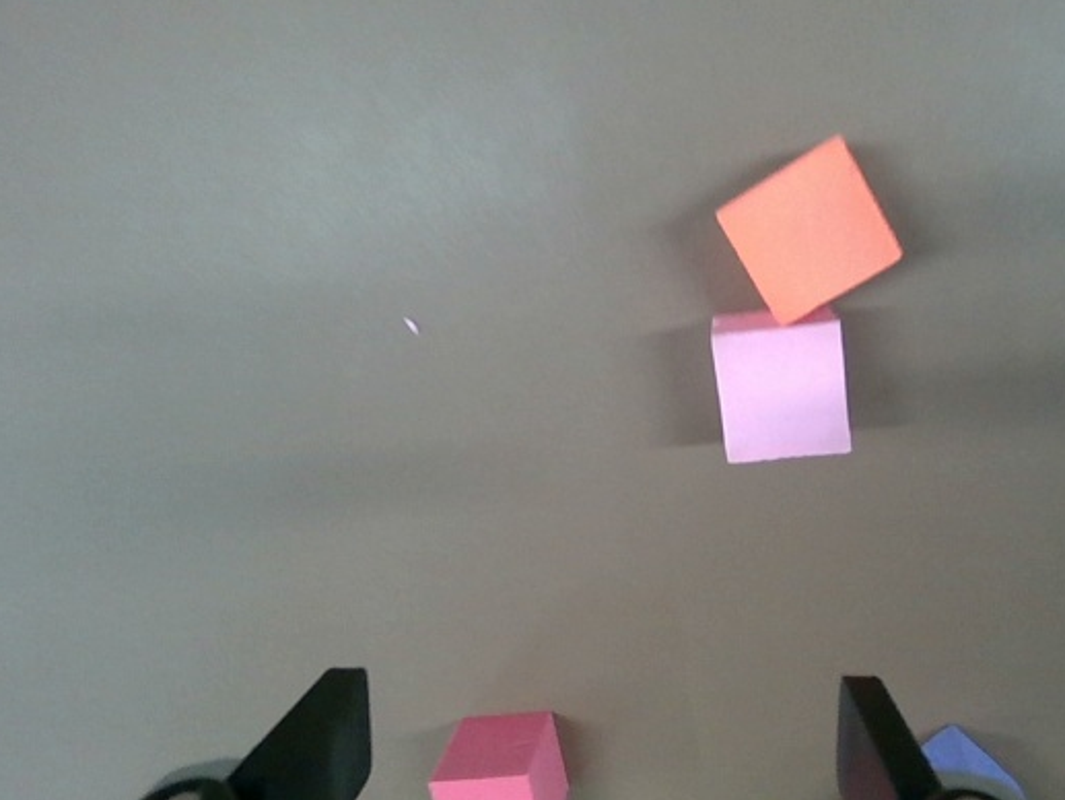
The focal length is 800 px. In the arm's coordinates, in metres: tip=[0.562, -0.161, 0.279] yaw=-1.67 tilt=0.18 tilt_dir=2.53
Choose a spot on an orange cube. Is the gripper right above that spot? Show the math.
Orange cube: pixel (808, 227)
Where the gripper would land: (682, 398)
Offset right in the picture ≈ 0.060 m
Offset up in the picture ≈ 0.092 m
Picture right, in the arm's axes = (cos(yaw), sin(yaw)) = (cos(-1.67), sin(-1.67)) = (-0.099, -0.995)
Picture up, in the arm's axes = (-sin(yaw), cos(yaw)) = (0.995, -0.099)
Move = offset right * picture right + offset up * picture up = 0.060 * (-0.099, -0.995) + 0.092 * (0.995, -0.099) = (0.086, -0.069) m
New position = tip + move = (0.562, -0.161) + (0.086, -0.069) = (0.648, -0.230) m
Distance to move = sqrt(0.086^2 + (-0.069)^2) = 0.110 m
Lined up (within 0.02 m)? 0.110 >= 0.02, so no
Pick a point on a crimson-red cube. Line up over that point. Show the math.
Crimson-red cube: pixel (499, 790)
Where the gripper would land: (682, 398)
Offset right in the picture ≈ -0.105 m
Offset up in the picture ≈ -0.218 m
Picture right, in the arm's axes = (cos(yaw), sin(yaw)) = (cos(-1.67), sin(-1.67)) = (-0.099, -0.995)
Picture up, in the arm's axes = (-sin(yaw), cos(yaw)) = (0.995, -0.099)
Move = offset right * picture right + offset up * picture up = -0.105 * (-0.099, -0.995) + (-0.218) * (0.995, -0.099) = (-0.207, 0.126) m
New position = tip + move = (0.562, -0.161) + (-0.207, 0.126) = (0.355, -0.035) m
Distance to move = sqrt((-0.207)^2 + 0.126^2) = 0.242 m
Lined up before moving (within 0.02 m)? 0.242 >= 0.02, so no
